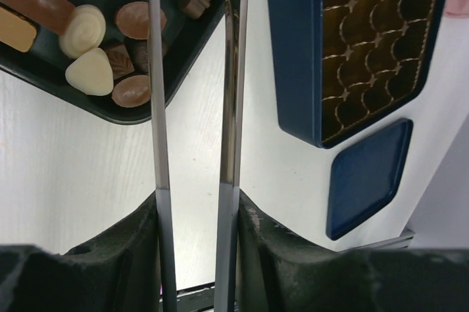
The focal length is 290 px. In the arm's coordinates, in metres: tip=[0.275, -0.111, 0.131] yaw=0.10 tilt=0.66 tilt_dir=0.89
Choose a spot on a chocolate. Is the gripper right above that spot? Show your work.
Chocolate: at (47, 10)
Where the gripper would land: (132, 125)
Gap right in the picture ≈ -0.049 m
Gap up in the picture ≈ 0.088 m
Picture right, in the arm's axes = (cos(yaw), sin(yaw)) = (cos(0.10), sin(0.10)) = (0.995, 0.100)
Picture up, in the arm's axes = (-sin(yaw), cos(yaw)) = (-0.100, 0.995)
Move = gap right * picture right + gap up * picture up = -0.049 * (0.995, 0.100) + 0.088 * (-0.100, 0.995) = (-0.058, 0.083) m
Target = tip + move = (0.275, -0.111) + (-0.058, 0.083) = (0.217, -0.028) m
Length of the move = sqrt((-0.058)^2 + 0.083^2) = 0.101 m
Lined up (within 0.02 m)? 0.101 >= 0.02, so no
